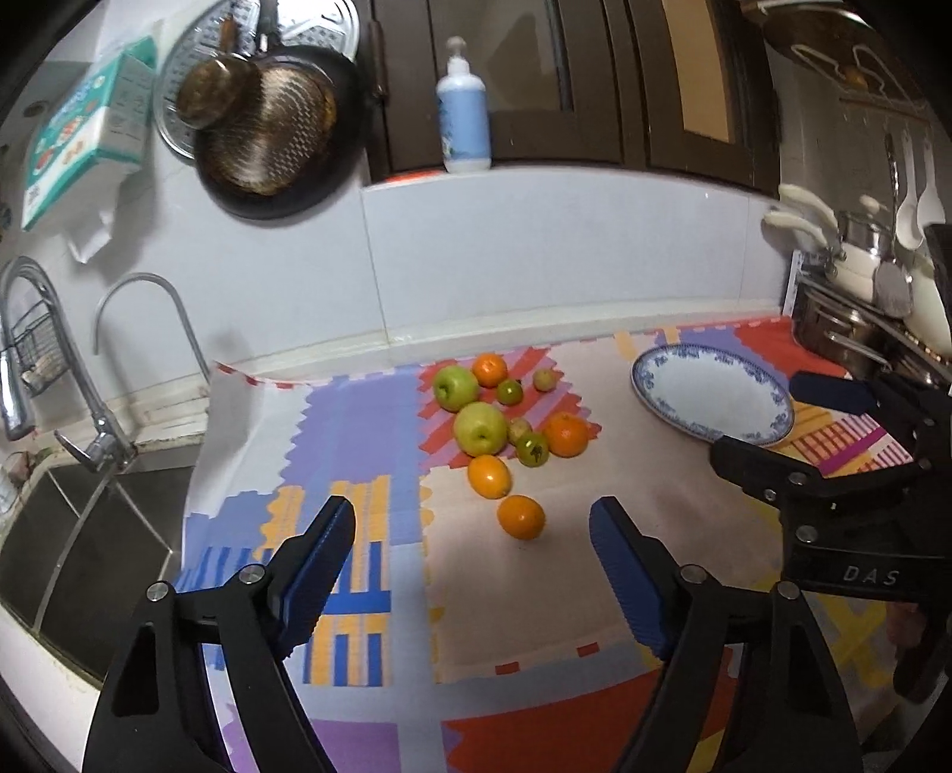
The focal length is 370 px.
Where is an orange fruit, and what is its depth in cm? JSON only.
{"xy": [566, 433], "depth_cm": 31.4}
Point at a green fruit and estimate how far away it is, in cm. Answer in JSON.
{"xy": [454, 385], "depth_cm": 37.8}
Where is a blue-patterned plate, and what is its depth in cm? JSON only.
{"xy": [712, 393], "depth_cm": 37.7}
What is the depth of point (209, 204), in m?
0.321
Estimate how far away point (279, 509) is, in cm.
29.7
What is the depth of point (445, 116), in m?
0.332
